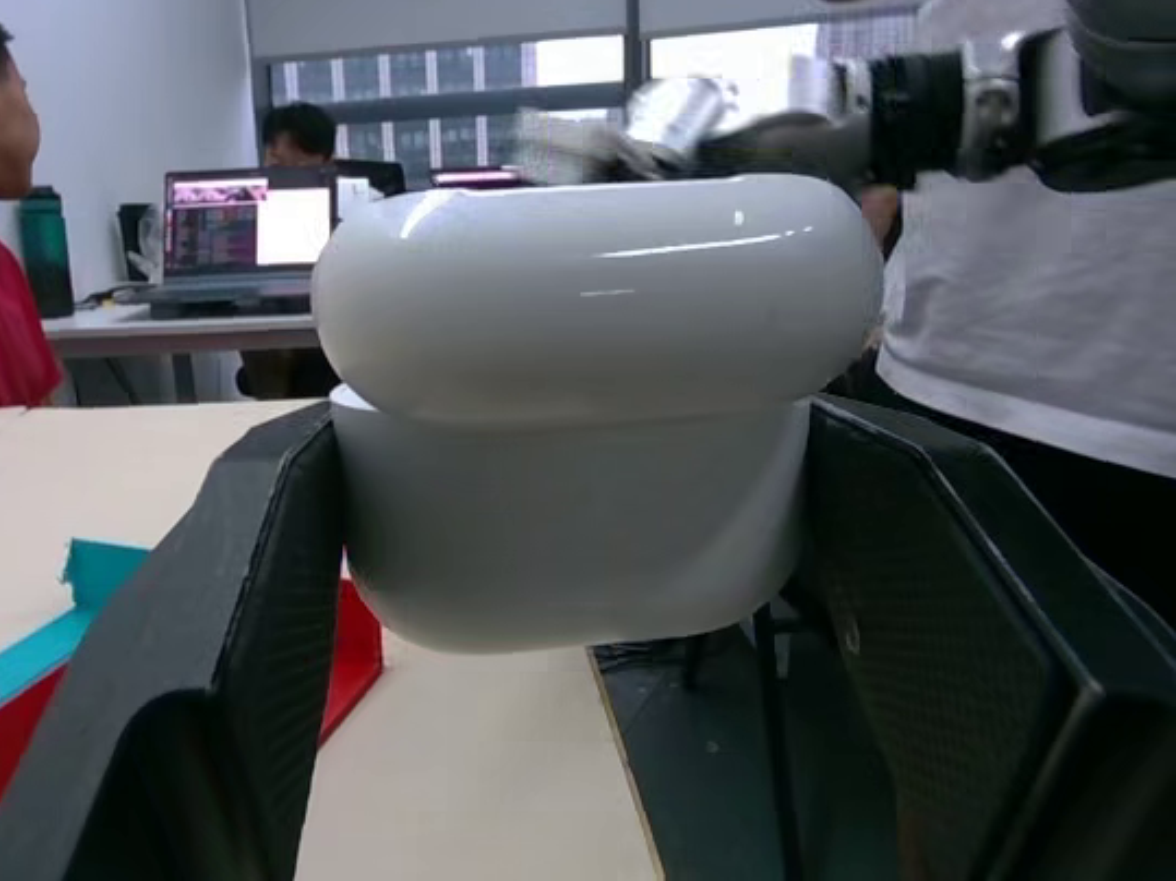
How far back from the lens is the case @ (598, 302)? Tell me briefly. I'd estimate 0.076 meters.
For my lab report, what is the width of the case @ (598, 302)? Tell me briefly. Approximately 0.050 meters.
